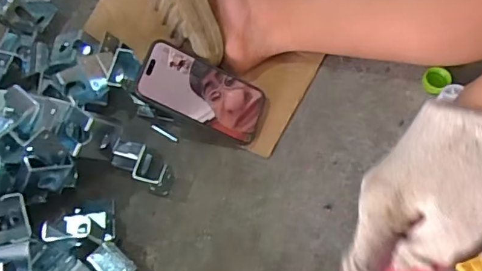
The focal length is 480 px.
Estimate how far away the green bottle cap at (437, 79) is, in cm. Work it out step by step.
Edges: (421, 80), (452, 80)
Physical span parallel to the image plane ≈ 3.7 cm
Apparent span = 452 - 421 = 31 px
Distance from the camera = focal length × physical span / apparent span = 480 × 3.7 / 31 = 57.3 cm
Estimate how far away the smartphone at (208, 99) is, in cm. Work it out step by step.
Edges: (142, 65), (261, 118)
Physical span parallel to the image plane ≈ 14.7 cm
Apparent span = √((261 - 142)² + (118 - 65)²) = 130 px
Distance from the camera = focal length × physical span / apparent span = 480 × 14.7 / 130 = 54.3 cm
